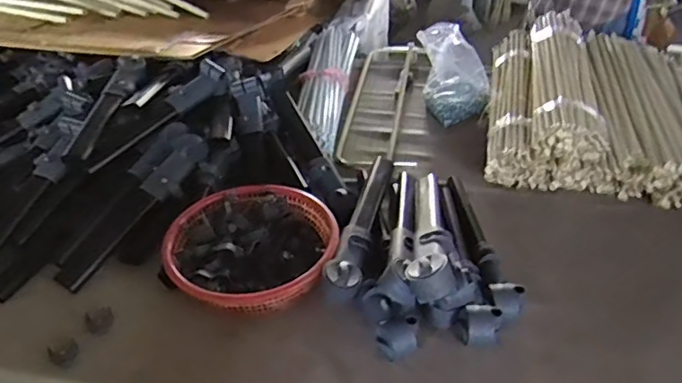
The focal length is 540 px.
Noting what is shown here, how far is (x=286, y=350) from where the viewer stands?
0.89 metres

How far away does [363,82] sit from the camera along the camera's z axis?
5.460ft

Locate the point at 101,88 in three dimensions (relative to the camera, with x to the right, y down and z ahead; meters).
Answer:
(-0.563, -0.241, 1.324)

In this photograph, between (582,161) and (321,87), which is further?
(321,87)

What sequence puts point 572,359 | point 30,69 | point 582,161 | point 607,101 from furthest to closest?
1. point 30,69
2. point 607,101
3. point 582,161
4. point 572,359

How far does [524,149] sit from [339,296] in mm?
563

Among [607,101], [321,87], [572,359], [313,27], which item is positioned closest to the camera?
[572,359]

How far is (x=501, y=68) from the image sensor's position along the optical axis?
1.58 meters

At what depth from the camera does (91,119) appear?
48.17 inches

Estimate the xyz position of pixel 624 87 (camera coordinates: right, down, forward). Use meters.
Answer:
(0.734, -0.268, 1.402)

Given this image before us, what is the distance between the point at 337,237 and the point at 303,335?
19.1 cm

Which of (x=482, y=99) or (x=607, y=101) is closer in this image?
(x=607, y=101)

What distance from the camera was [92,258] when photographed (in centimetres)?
105.3

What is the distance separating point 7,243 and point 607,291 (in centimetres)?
115.0

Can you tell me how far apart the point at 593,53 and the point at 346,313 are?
44.16 inches

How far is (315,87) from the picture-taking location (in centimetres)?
147.4

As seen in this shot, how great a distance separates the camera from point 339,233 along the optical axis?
1001 millimetres

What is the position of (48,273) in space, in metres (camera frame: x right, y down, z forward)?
(-0.549, 0.155, 1.031)

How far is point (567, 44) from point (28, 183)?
55.18 inches

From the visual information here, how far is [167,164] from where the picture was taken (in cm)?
112.4

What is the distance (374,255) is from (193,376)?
1.204ft

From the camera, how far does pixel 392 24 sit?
8.058ft

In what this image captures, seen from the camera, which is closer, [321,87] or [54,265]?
[54,265]
